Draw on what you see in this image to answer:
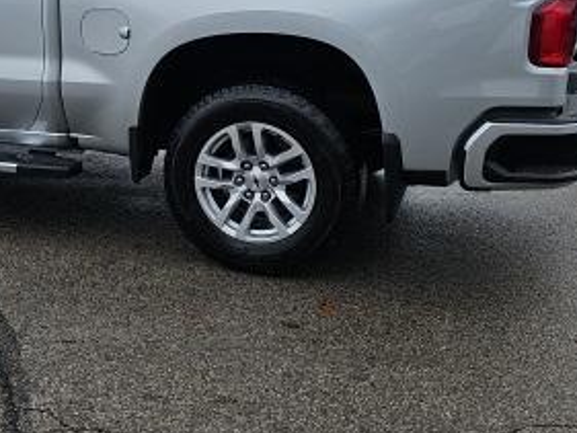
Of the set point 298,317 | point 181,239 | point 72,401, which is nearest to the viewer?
point 72,401

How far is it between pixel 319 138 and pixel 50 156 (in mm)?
1311

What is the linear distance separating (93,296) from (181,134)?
83 centimetres

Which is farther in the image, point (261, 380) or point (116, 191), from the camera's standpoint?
point (116, 191)

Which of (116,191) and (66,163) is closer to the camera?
(66,163)

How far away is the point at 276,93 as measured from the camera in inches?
174

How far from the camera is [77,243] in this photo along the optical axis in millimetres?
4956

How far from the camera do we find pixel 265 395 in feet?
11.4

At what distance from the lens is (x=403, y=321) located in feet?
13.8

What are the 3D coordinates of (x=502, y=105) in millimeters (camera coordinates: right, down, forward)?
(841, -446, 4149)

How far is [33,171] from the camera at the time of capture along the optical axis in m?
4.61

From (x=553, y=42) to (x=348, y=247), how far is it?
4.95 ft

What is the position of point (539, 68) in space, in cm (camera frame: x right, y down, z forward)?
(97, -58, 408)

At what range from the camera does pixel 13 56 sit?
4645 mm

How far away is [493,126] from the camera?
13.5 feet

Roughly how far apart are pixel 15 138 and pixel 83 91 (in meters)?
0.51

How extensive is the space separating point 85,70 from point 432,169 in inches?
63.8

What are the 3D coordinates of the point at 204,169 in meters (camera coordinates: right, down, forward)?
(-0.38, -0.21, 4.53)

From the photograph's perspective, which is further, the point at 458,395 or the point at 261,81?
the point at 261,81

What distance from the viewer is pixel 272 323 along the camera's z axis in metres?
4.08

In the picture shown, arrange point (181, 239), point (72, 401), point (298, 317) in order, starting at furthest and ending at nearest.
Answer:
1. point (181, 239)
2. point (298, 317)
3. point (72, 401)

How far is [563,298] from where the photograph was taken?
4.57 metres

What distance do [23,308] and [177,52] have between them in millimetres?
1334
